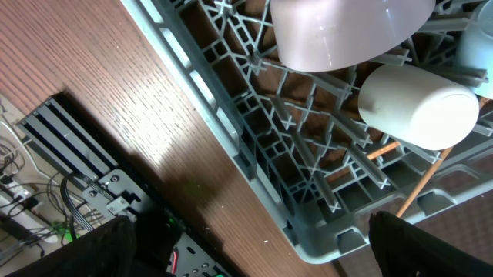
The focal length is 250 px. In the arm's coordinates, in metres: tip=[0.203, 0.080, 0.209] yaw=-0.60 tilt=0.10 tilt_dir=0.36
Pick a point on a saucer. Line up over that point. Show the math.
Saucer: at (347, 31)
Spot straight below the gripper: (237, 102)
Offset right in the image ≈ 0.068 m
Offset up in the image ≈ 0.072 m
Image right, in the arm's axes = (cos(yaw), sin(yaw)) = (cos(-0.60), sin(-0.60)) = (0.825, -0.565)
Image up, in the arm's axes = (-sin(yaw), cos(yaw)) = (0.565, 0.825)
Move = offset right × image right + offset up × image up = 0.068 × (0.825, -0.565) + 0.072 × (0.565, 0.825) = (0.097, 0.021) m
Goal = tip + move = (0.203, 0.080) + (0.097, 0.021) = (0.300, 0.101) m
Length of the move = √(0.097² + 0.021²) = 0.099 m
Lined up before moving (within 0.02 m)? 0.099 ≥ 0.02, so no
